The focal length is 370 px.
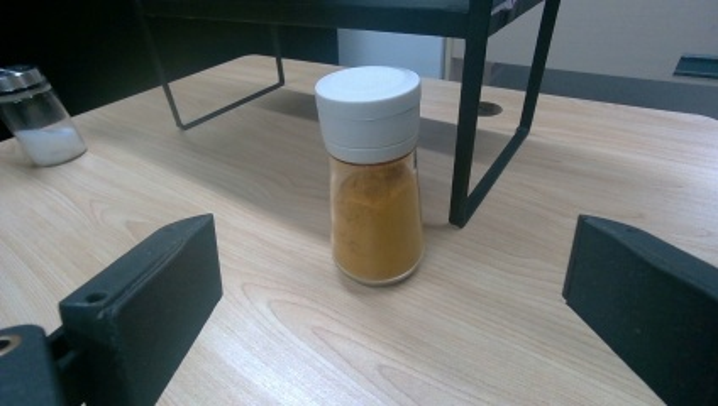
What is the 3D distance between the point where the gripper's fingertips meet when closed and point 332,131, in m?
0.12

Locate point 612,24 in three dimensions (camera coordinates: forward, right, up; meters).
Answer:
(1.323, 0.924, 0.653)

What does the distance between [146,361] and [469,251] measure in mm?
278

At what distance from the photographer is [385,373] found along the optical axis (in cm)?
22.8

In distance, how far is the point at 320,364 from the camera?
0.774 ft

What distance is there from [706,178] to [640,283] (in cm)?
42.3

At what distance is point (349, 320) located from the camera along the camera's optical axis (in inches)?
10.29

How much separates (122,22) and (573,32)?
1500mm

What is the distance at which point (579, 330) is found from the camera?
9.57 inches

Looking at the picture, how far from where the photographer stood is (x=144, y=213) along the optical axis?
0.38 m

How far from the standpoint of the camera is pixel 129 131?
562 millimetres

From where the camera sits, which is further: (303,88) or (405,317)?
(303,88)

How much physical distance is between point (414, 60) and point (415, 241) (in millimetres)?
1764

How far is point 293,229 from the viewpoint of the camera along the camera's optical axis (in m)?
0.35

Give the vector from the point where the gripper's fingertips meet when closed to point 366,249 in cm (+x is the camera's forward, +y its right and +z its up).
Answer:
(14.9, -0.3, -2.4)

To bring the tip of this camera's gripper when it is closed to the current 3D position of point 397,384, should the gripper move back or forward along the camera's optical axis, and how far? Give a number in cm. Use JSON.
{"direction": "forward", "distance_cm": 11.0}

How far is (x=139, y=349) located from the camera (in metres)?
0.06

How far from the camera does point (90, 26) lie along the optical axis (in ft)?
2.58

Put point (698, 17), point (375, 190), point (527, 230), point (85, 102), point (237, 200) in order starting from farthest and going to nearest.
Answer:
point (698, 17)
point (85, 102)
point (237, 200)
point (527, 230)
point (375, 190)

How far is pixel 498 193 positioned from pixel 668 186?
16.6 cm

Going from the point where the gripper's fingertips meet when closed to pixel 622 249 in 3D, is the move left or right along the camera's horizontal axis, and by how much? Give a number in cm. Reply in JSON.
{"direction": "right", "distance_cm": 4.7}

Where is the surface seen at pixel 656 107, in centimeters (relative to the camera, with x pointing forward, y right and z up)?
(138.5, 113.4, 36.8)

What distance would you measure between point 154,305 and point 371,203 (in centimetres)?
18.2

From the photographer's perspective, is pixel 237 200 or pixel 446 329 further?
pixel 237 200

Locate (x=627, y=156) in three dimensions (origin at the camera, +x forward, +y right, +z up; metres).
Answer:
(0.412, 0.305, 0.054)

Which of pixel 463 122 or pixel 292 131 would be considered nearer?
pixel 463 122

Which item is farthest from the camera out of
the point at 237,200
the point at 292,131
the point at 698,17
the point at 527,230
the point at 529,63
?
the point at 529,63
